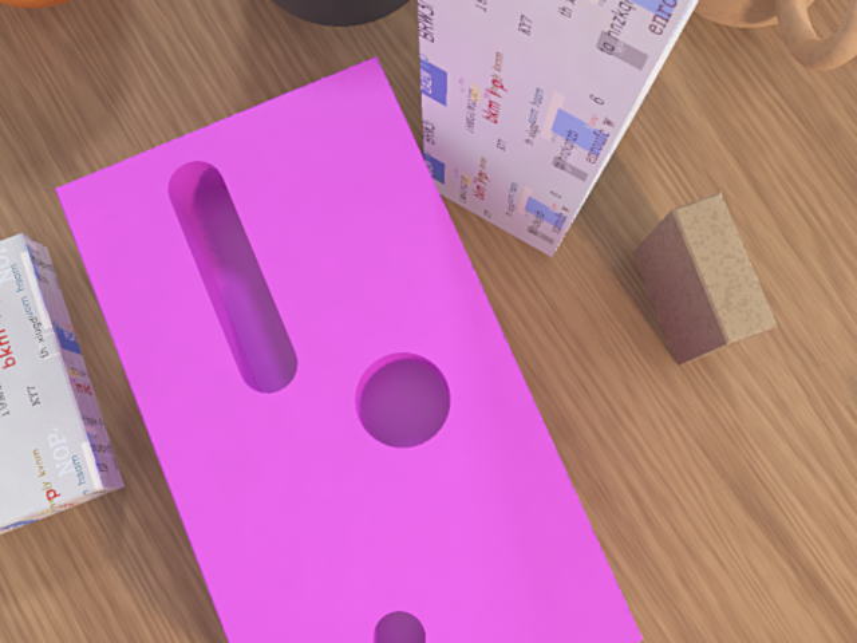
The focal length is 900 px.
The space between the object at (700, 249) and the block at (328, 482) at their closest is 2.4 in.
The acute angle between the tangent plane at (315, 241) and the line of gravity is 90 deg.
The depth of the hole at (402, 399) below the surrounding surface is 0.8 in.
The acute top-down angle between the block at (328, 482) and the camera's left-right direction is 66 deg.
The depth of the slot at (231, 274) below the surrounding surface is 1.0 in.
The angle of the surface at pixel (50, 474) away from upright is 90 deg.
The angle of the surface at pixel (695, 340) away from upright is 0 deg.
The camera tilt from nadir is 9 deg.
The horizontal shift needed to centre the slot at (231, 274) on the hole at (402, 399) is 2.4 in.
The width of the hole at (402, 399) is 1.1 in.
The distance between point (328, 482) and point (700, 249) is 5.1 in.
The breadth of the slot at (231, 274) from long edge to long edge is 0.7 in.
